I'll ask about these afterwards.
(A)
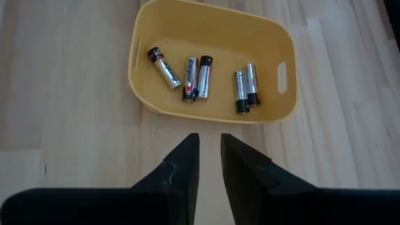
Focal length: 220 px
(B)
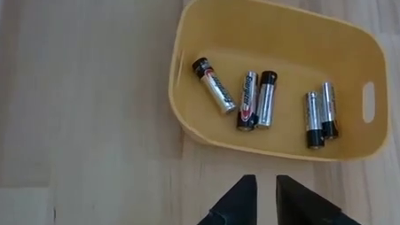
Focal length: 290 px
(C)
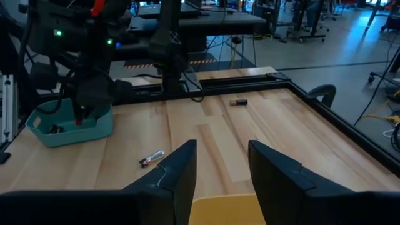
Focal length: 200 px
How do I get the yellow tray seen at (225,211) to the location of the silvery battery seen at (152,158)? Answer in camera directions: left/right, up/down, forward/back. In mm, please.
Left: 127 millimetres / up: 47 millimetres / forward: 112 millimetres
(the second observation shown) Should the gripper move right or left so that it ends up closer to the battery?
Left
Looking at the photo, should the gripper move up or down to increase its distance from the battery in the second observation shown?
Down
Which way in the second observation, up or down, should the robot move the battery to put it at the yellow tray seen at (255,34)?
Up
